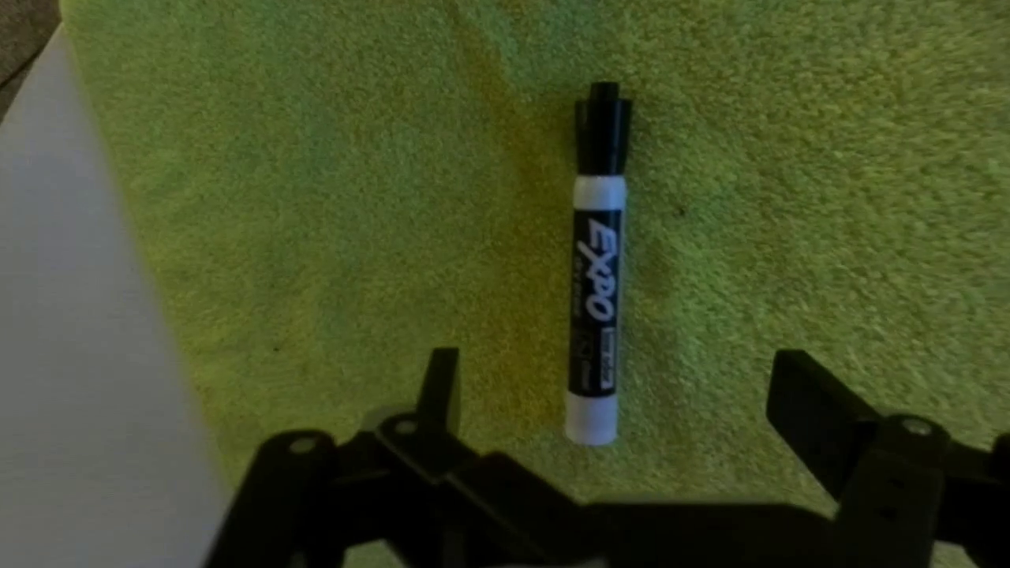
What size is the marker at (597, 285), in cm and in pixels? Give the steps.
Actual span ≈ 12.4 cm
Edge pixels: (592, 445), (604, 82)
Apparent span = sqrt((604 - 592)^2 + (445 - 82)^2) = 363 px
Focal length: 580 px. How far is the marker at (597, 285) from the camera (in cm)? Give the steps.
Depth = focal length * actual span / apparent span = 580 * 12.4 / 363 = 19.8 cm
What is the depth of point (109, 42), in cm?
23.9
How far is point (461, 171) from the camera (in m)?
0.213
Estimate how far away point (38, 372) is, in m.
0.304
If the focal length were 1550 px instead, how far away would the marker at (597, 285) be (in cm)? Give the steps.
Depth = focal length * actual span / apparent span = 1550 * 12.4 / 363 = 52.9 cm
